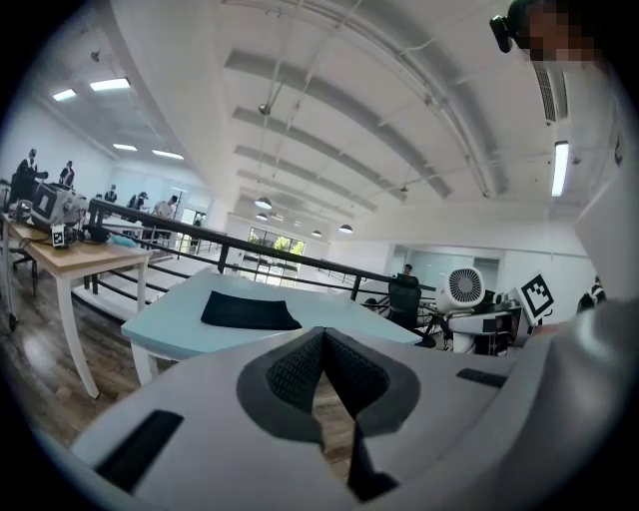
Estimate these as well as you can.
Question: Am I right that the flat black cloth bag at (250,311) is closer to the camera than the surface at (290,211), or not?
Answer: yes

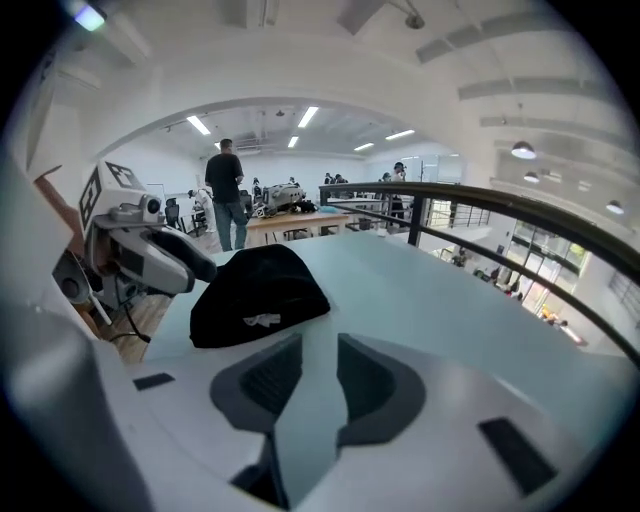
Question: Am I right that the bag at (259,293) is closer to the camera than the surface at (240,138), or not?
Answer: yes

